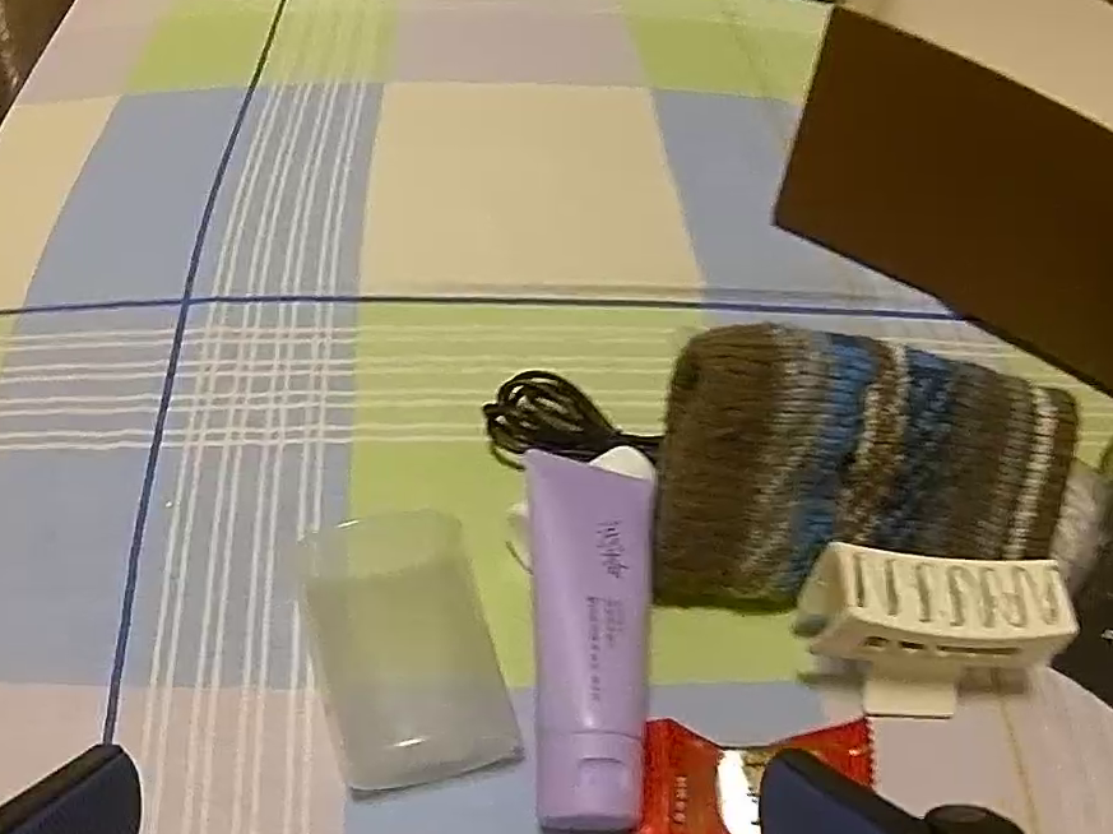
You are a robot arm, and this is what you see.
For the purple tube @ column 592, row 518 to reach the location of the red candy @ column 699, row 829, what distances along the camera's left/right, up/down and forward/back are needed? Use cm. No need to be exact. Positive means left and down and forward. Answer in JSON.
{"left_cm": -2, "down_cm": 8, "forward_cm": -4}
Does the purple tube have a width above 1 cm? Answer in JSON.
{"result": true}
